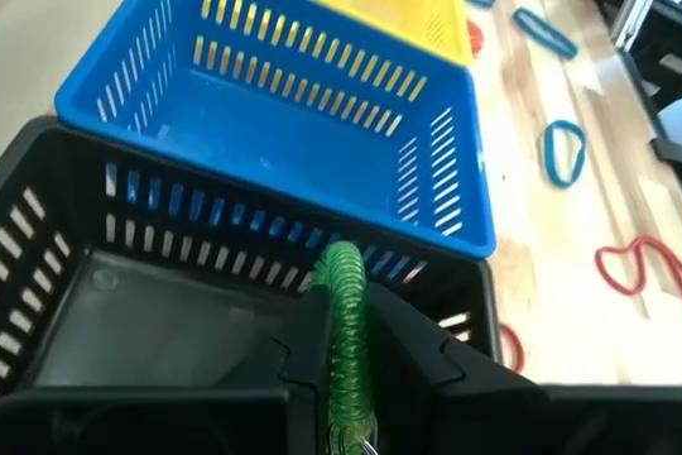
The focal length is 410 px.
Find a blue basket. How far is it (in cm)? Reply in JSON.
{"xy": [263, 90], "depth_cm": 22.8}
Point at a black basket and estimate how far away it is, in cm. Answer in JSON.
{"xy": [83, 204], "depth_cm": 14.0}
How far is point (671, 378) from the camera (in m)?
0.23
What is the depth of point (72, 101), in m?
0.12
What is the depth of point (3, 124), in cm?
16.9
